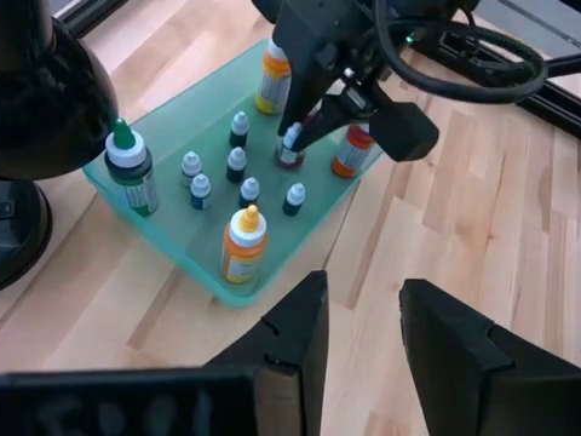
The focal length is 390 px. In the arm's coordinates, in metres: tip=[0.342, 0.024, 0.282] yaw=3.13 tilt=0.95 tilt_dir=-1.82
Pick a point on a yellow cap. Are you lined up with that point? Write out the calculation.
Yellow cap: at (248, 222)
Spot straight below the gripper: (246, 409)
Gap right in the image ≈ -0.025 m
Gap up in the image ≈ 0.113 m
Image right, in the arm's axes = (cos(yaw), sin(yaw)) = (cos(3.13), sin(3.13)) = (-1.000, 0.012)
Image up, in the arm's axes = (-sin(yaw), cos(yaw)) = (-0.012, -1.000)
Move = gap right × image right + gap up × image up = -0.025 × (-1.000, 0.012) + 0.113 × (-0.012, -1.000) = (0.024, -0.113) m
Target = tip + move = (0.342, 0.024) + (0.024, -0.113) = (0.366, -0.089) m
Distance to move = √(0.024² + (-0.113)²) = 0.116 m
Lined up (within 0.02 m)? 0.116 ≥ 0.02, so no
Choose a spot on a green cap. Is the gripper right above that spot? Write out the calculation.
Green cap: at (125, 141)
Spot straight below the gripper: (246, 409)
Gap right in the image ≈ -0.124 m
Gap up in the image ≈ 0.166 m
Image right, in the arm's axes = (cos(yaw), sin(yaw)) = (cos(3.13), sin(3.13)) = (-1.000, 0.012)
Image up, in the arm's axes = (-sin(yaw), cos(yaw)) = (-0.012, -1.000)
Move = gap right × image right + gap up × image up = -0.124 × (-1.000, 0.012) + 0.166 × (-0.012, -1.000) = (0.122, -0.167) m
Target = tip + move = (0.342, 0.024) + (0.122, -0.167) = (0.464, -0.143) m
Distance to move = √(0.122² + (-0.167)²) = 0.207 m
Lined up (within 0.02 m)? 0.207 ≥ 0.02, so no
